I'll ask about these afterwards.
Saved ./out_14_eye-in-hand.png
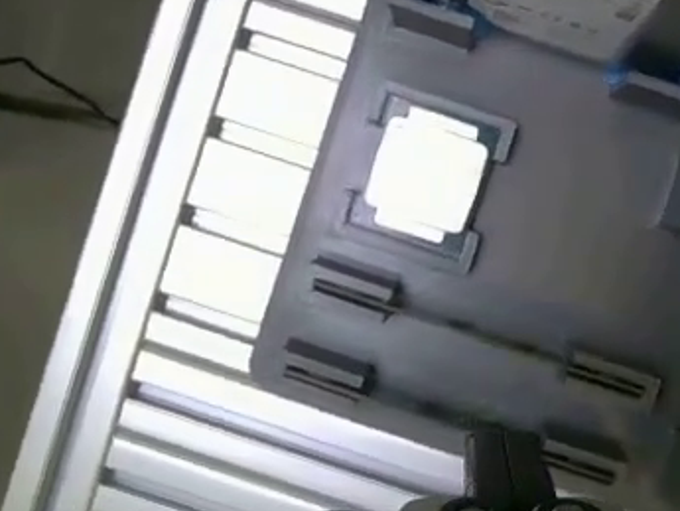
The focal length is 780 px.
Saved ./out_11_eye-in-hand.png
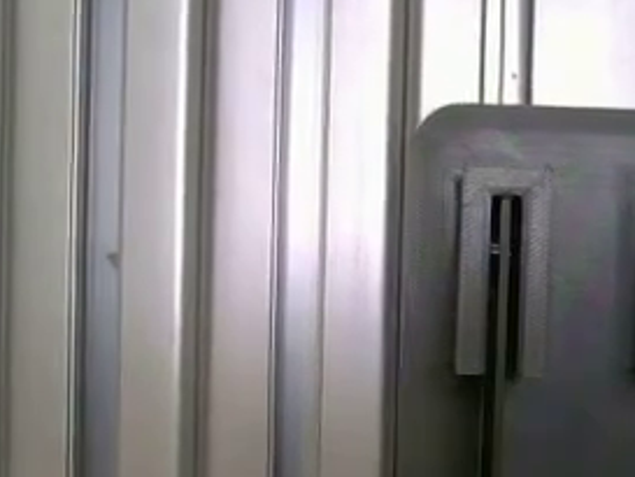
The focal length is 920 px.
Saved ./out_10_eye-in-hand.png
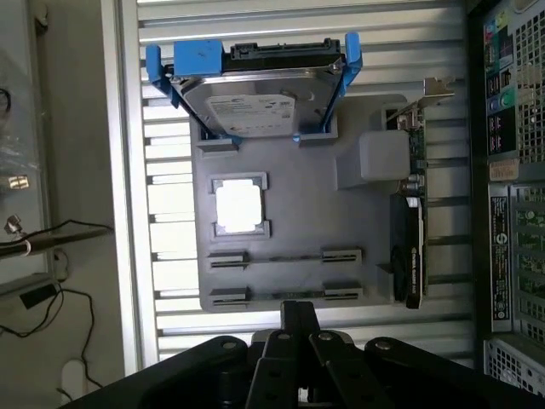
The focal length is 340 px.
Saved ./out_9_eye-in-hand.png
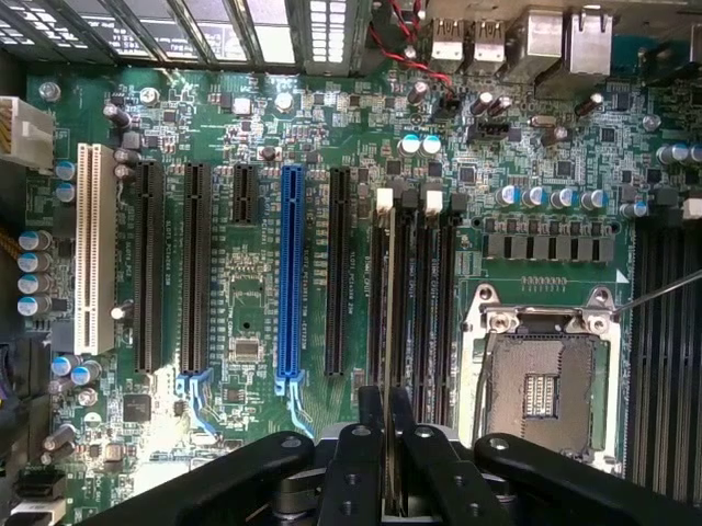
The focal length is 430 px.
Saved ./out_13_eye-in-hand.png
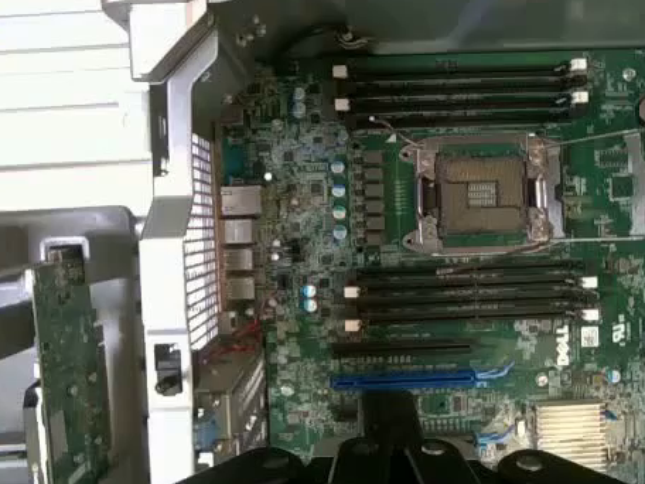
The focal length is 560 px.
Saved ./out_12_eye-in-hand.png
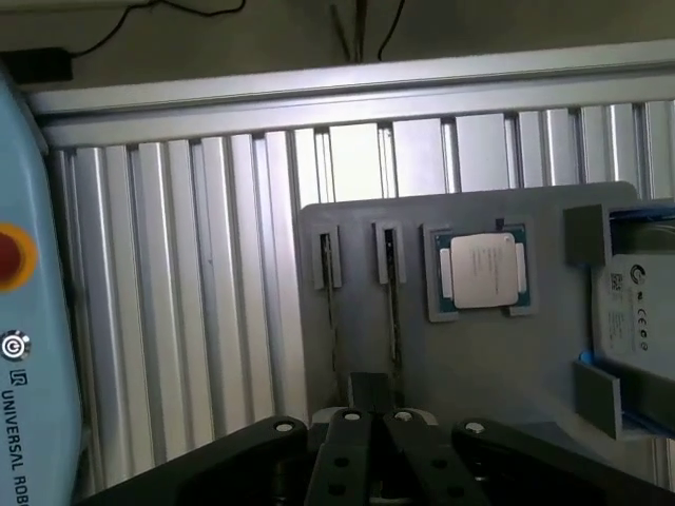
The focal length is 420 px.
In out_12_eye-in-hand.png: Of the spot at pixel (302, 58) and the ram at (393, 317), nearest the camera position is the ram at (393, 317).
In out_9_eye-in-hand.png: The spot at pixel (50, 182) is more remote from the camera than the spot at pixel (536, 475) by 3.7 inches.
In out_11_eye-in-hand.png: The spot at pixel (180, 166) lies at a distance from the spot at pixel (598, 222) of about 3.2 inches.
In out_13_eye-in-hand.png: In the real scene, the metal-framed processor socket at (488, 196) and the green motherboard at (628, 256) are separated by 3.9 inches, point to point.
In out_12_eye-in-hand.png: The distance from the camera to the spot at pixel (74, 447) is 9.0 inches.
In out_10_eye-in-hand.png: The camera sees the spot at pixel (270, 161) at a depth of 13.1 inches.
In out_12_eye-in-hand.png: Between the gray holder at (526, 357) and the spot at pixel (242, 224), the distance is 7.6 inches.
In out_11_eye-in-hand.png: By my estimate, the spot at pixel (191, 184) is 7.2 inches from the camera.
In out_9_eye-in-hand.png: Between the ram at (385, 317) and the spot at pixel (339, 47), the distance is 4.4 inches.
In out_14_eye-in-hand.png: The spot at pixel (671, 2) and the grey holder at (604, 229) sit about 4.6 inches from each other.
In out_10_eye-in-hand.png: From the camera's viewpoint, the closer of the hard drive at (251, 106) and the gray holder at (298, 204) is the hard drive.
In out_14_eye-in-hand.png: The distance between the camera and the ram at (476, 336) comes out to 12.6 inches.
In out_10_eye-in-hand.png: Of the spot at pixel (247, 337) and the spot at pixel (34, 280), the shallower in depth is the spot at pixel (247, 337).
